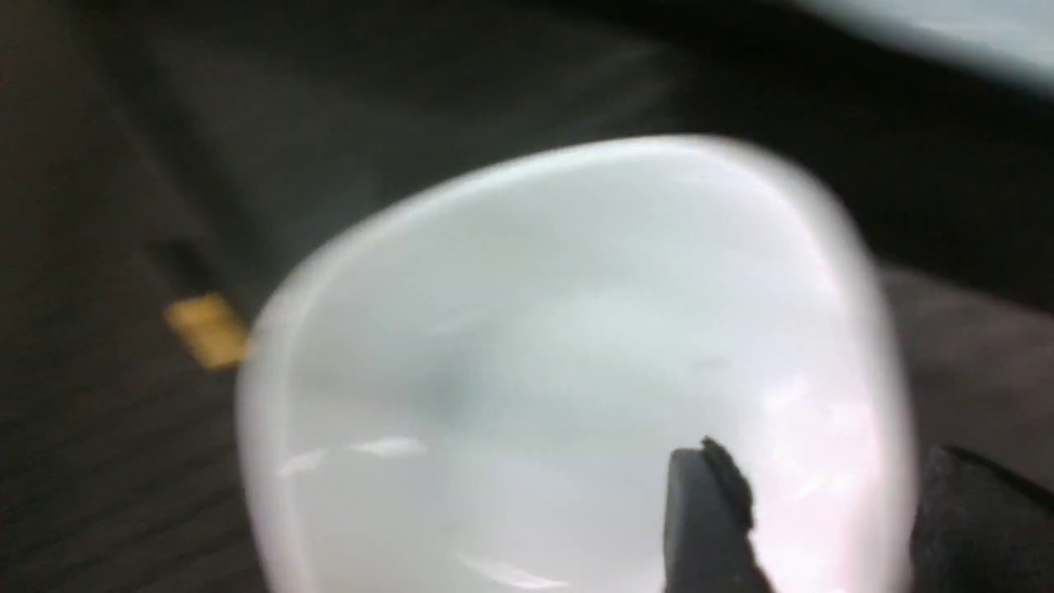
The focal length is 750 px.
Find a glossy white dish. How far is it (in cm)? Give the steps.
Location: (602, 305)
Edges: (247, 364), (896, 364)
Apparent size = 896 − 247 = 649 px
Actual size ≈ 15.9 cm
Depth = focal length × actual size / apparent size = 750 × 15.9 / 649 = 18.4 cm
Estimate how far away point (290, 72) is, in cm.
18.9
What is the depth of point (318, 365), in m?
0.192
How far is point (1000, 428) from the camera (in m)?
0.169
